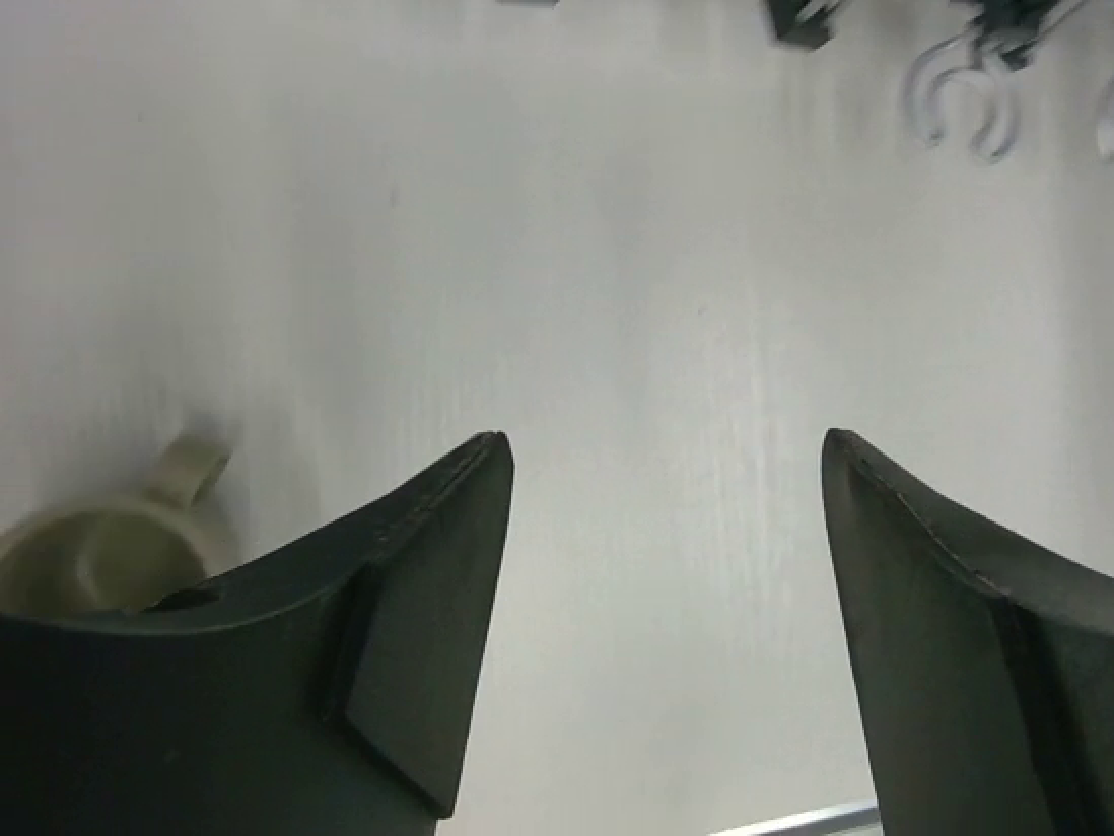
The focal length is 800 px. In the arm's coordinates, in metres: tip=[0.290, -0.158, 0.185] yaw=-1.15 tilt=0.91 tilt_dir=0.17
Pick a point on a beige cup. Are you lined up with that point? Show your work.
Beige cup: pixel (124, 550)
Spot straight below the gripper: (539, 400)
Offset right in the picture ≈ -0.142 m
Offset up in the picture ≈ -0.047 m
Picture right, in the arm's axes = (cos(yaw), sin(yaw)) = (cos(-1.15), sin(-1.15)) = (0.408, -0.913)
Picture up, in the arm's axes = (-sin(yaw), cos(yaw)) = (0.913, 0.408)
Move = offset right × picture right + offset up × picture up = -0.142 × (0.408, -0.913) + (-0.047) × (0.913, 0.408) = (-0.101, 0.110) m
Goal = tip + move = (0.290, -0.158) + (-0.101, 0.110) = (0.189, -0.048) m
Distance to move = √((-0.101)² + 0.110²) = 0.149 m
Lined up (within 0.02 m)? 0.149 ≥ 0.02, so no
